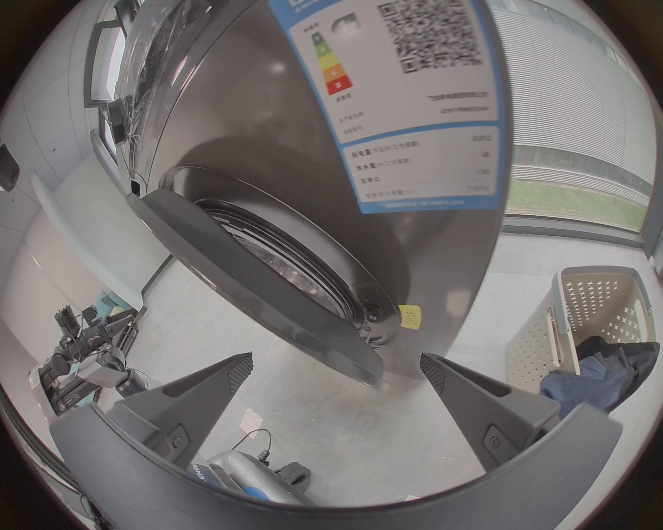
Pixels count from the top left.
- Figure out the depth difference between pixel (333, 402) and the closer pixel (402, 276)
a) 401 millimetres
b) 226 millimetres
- a
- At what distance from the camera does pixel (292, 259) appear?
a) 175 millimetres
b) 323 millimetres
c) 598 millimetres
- a
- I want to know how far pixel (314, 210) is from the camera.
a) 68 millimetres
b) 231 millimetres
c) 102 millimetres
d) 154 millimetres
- c
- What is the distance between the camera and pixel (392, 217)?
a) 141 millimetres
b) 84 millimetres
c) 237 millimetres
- b
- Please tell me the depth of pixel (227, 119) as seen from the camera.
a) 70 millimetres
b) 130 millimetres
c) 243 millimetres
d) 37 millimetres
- a
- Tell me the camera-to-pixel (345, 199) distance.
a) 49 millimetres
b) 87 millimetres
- b
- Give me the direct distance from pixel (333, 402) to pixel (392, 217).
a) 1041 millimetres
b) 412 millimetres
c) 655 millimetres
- c
